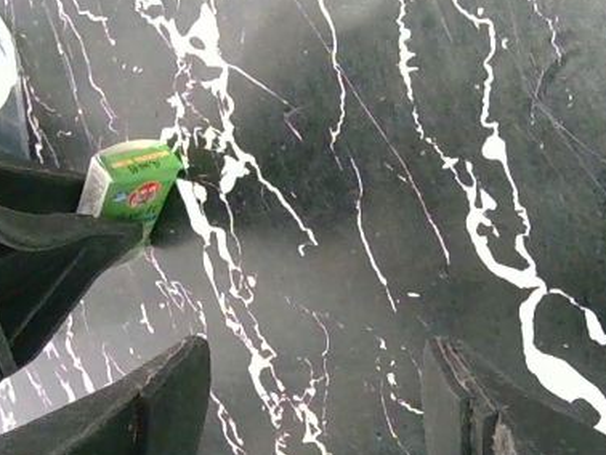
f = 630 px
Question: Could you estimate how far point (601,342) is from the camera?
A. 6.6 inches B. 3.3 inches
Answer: A. 6.6 inches

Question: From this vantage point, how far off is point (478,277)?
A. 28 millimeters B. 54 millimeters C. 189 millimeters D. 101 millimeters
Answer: C. 189 millimeters

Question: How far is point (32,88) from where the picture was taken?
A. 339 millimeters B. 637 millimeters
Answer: A. 339 millimeters

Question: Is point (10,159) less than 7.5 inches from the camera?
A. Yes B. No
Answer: B. No

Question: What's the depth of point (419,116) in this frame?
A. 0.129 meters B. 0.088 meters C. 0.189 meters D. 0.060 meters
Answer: C. 0.189 meters

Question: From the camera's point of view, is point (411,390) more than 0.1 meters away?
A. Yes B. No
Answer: A. Yes

